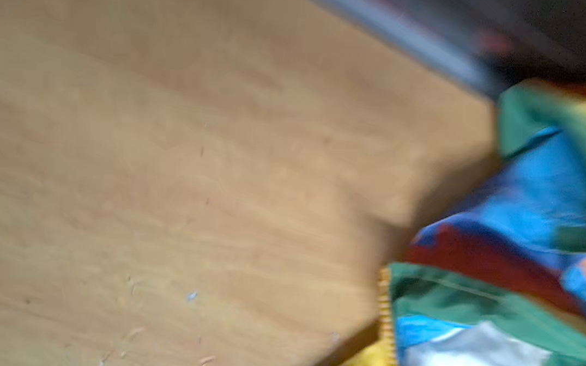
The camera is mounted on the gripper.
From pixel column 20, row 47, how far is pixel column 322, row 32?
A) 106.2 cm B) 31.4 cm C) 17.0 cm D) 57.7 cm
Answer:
C
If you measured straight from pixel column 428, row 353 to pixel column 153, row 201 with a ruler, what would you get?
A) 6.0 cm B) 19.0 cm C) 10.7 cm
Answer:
B
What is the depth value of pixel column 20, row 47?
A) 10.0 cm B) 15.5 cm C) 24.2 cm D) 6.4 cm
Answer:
C
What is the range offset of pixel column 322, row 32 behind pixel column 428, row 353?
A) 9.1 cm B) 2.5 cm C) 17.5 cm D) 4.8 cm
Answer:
D
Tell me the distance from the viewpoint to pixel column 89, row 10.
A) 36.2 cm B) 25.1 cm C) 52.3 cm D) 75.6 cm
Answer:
B
